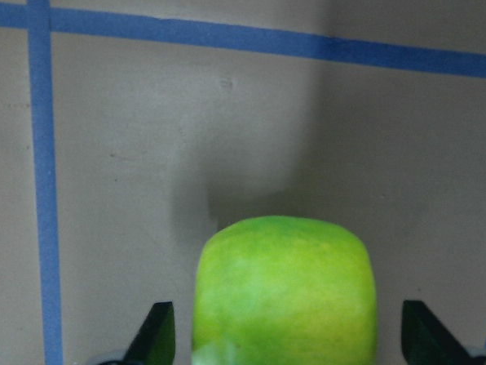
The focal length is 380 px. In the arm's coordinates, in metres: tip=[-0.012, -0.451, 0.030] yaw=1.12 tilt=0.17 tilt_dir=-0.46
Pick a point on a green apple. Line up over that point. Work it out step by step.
Green apple: pixel (287, 287)
Spot straight below the gripper: (285, 266)
Error right in the picture ~ -0.004 m
Error up in the picture ~ 0.028 m, after correcting for the viewing angle (in raw pixels, the point is below the landing spot)
Picture right, in the arm's axes = (cos(yaw), sin(yaw)) = (cos(1.12), sin(1.12)) = (0.436, 0.900)
Picture up, in the arm's axes = (-sin(yaw), cos(yaw)) = (-0.900, 0.436)
Move = error right * picture right + error up * picture up = -0.004 * (0.436, 0.900) + 0.028 * (-0.900, 0.436) = (-0.027, 0.009) m
Goal = tip + move = (-0.012, -0.451) + (-0.027, 0.009) = (-0.039, -0.442) m
Distance to move = sqrt((-0.027)**2 + 0.009**2) = 0.028 m
Lined up already (within 0.02 m)? 0.028 >= 0.02, so no
